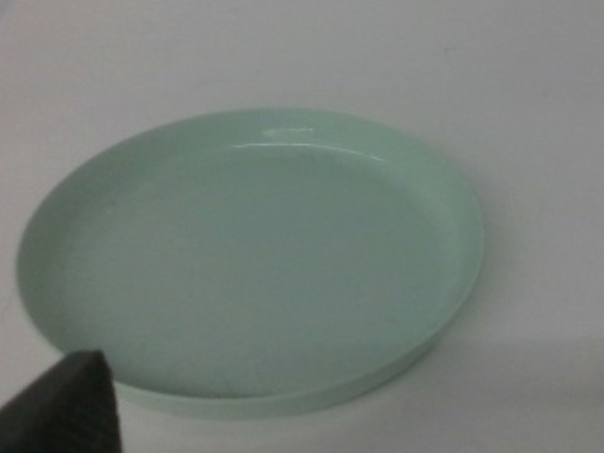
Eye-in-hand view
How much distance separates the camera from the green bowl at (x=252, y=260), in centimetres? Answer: Roughly 34.5cm from the viewpoint.
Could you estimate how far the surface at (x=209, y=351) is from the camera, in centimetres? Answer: It's 30.6cm away.
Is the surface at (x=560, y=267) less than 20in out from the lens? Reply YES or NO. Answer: YES
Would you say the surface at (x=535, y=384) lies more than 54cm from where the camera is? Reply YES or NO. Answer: NO
